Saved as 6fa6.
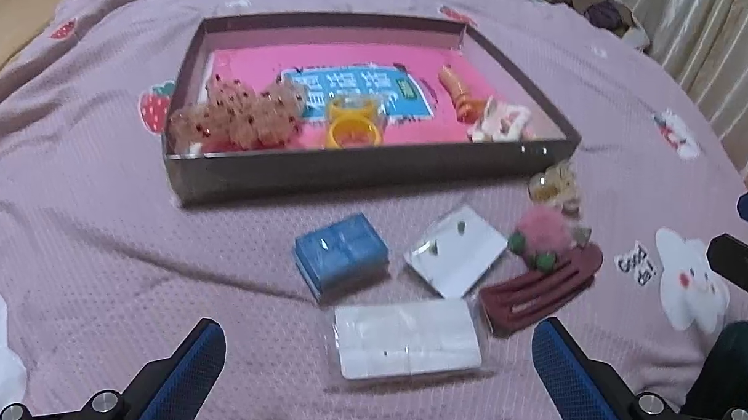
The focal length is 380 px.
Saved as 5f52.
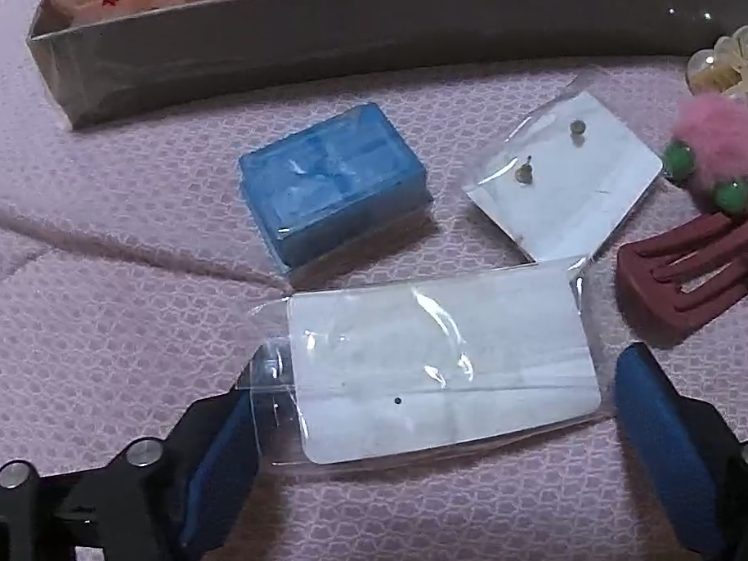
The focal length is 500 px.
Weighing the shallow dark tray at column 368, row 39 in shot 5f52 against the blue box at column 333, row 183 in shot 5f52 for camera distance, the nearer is the blue box.
